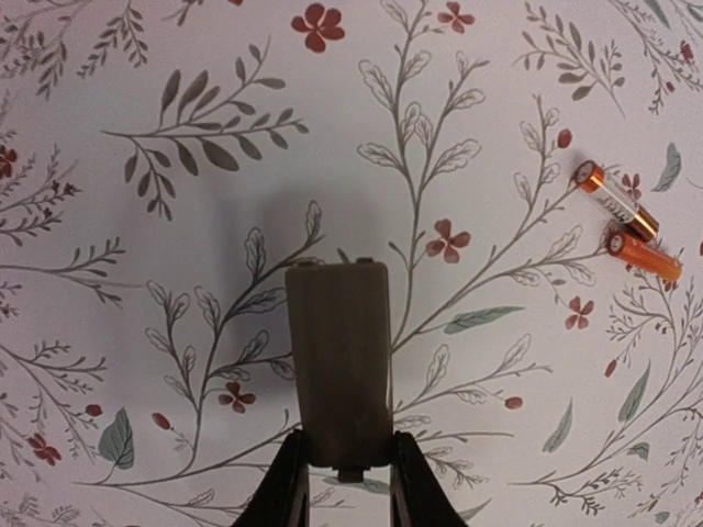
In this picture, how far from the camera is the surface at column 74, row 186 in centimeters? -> Roughly 10.3 centimetres from the viewpoint.
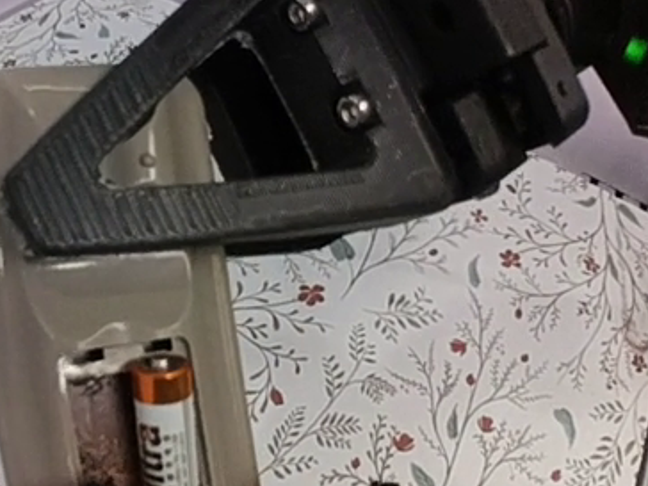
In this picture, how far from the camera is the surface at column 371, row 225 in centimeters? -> Roughly 11.7 centimetres from the viewpoint.
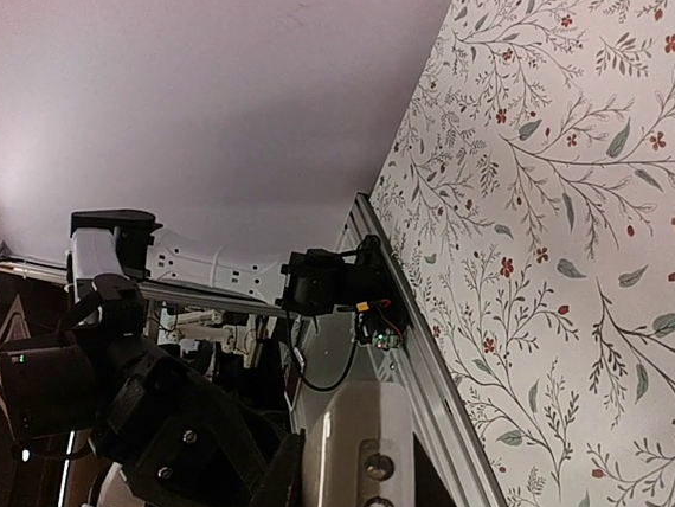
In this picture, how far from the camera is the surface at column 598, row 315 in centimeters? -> Roughly 25.4 centimetres from the viewpoint.
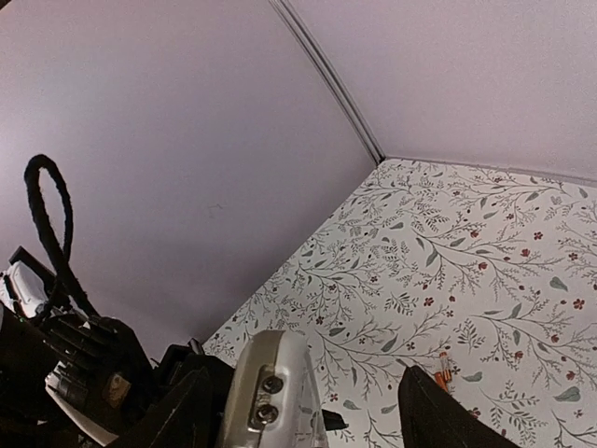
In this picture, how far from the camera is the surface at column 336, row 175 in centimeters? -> Roughly 87.8 centimetres from the viewpoint.
